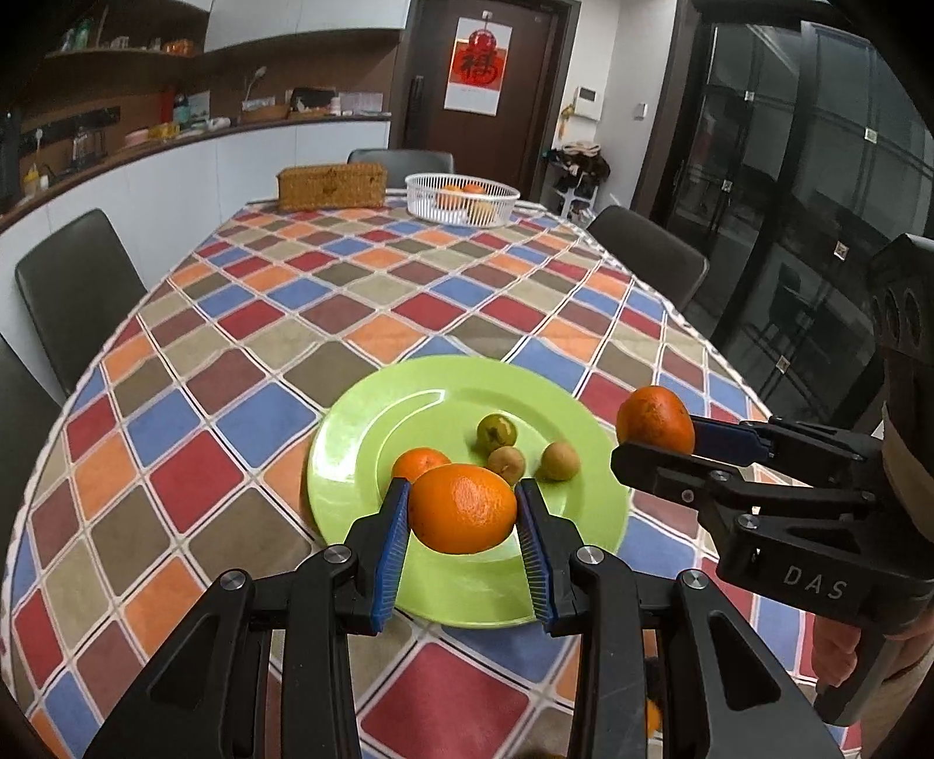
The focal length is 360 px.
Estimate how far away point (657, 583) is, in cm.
6.8
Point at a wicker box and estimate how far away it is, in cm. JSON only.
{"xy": [338, 185], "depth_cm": 66.9}
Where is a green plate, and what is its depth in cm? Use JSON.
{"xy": [432, 401], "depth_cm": 28.6}
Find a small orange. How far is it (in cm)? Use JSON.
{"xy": [462, 507], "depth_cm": 10.1}
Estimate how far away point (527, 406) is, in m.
0.29
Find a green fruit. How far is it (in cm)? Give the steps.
Location: (497, 431)
Opposite edges: (477, 438), (514, 425)
Apparent size = √((514 - 477)² + (438 - 425)²) = 39 px
Actual size ≈ 2.8 cm
Depth = focal length × actual size / apparent size = 360 × 2.8 / 39 = 25.8 cm
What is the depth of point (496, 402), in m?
0.30
